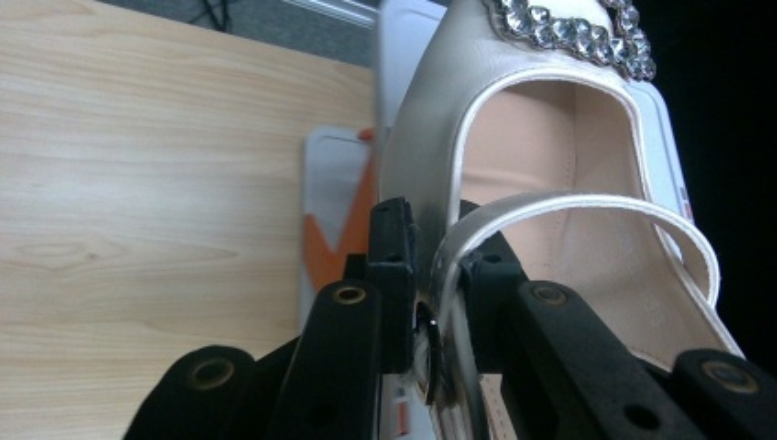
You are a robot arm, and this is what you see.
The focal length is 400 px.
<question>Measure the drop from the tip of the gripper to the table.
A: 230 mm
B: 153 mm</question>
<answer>A</answer>
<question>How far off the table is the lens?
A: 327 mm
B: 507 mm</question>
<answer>A</answer>
